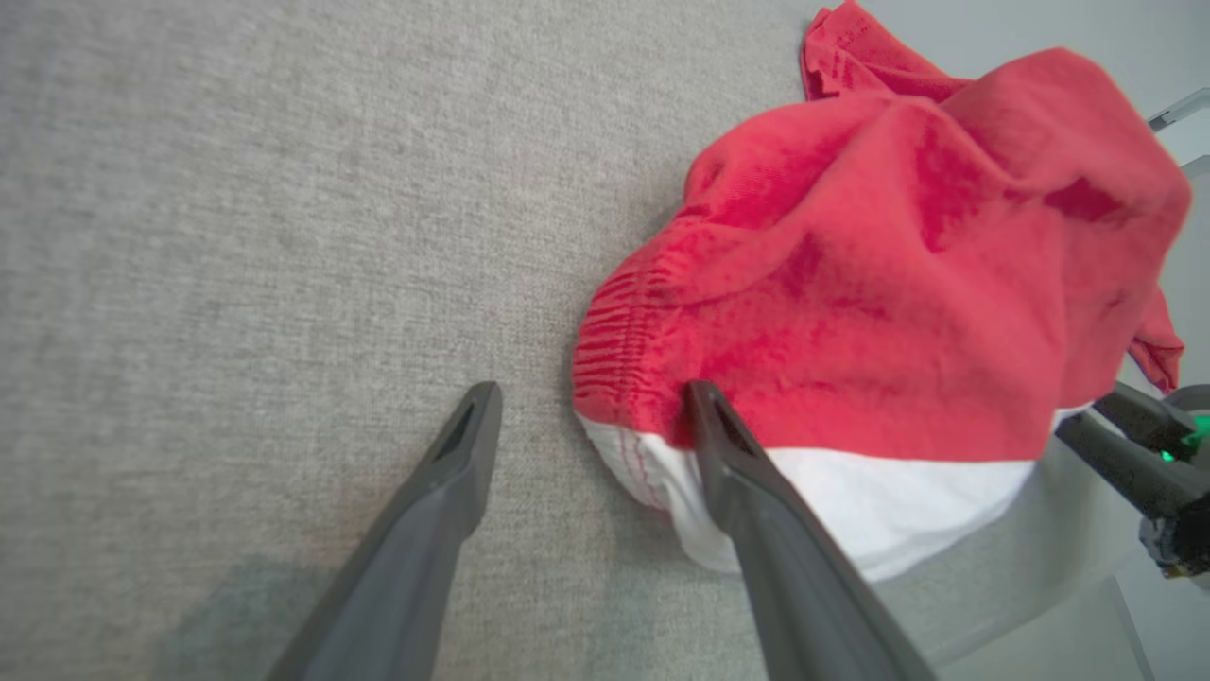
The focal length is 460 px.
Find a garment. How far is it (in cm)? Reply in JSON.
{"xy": [898, 285], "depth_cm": 10.1}
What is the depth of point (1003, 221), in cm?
12.0
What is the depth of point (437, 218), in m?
0.104
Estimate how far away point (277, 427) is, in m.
0.081
